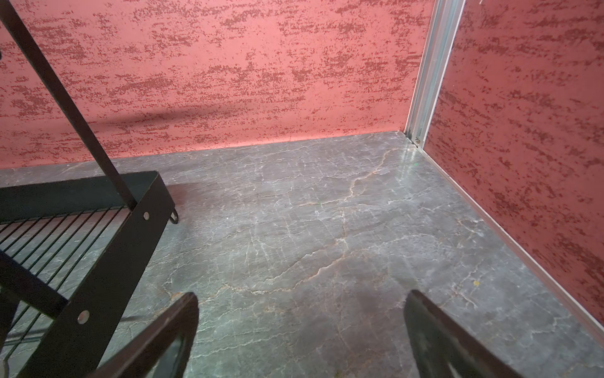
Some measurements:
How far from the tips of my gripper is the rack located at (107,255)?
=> 17.7 cm
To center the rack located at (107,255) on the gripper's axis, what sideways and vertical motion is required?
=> 15.9 cm left, then 3.9 cm down
